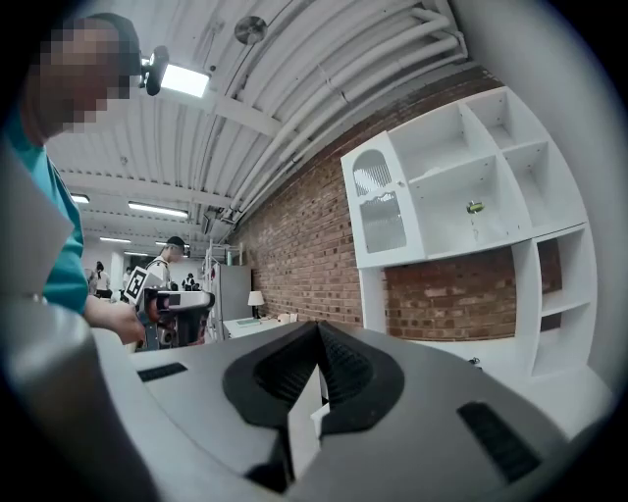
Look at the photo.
From the camera, how far is the lamp at (256, 298), in m? A rough figure will do.
=> 1.8
The spot at pixel (376, 256) vs the spot at pixel (335, 202): is the first one nearer the camera?
=> yes
I'd like the distance from the camera to the spot at pixel (307, 297). (Unit: m) A rough figure will do.
=> 1.4
The spot at pixel (452, 215): less than 0.4 m from camera?
=> no
